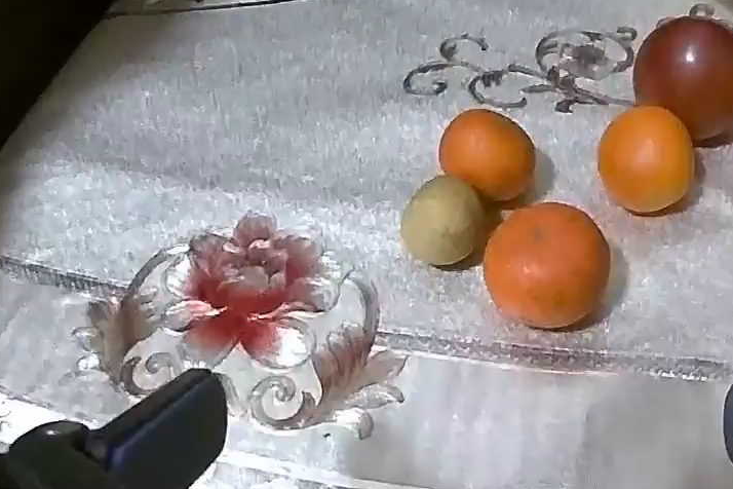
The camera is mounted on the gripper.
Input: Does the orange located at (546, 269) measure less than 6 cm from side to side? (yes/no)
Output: Yes.
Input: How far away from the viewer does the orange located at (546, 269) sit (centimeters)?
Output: 20.2 cm.
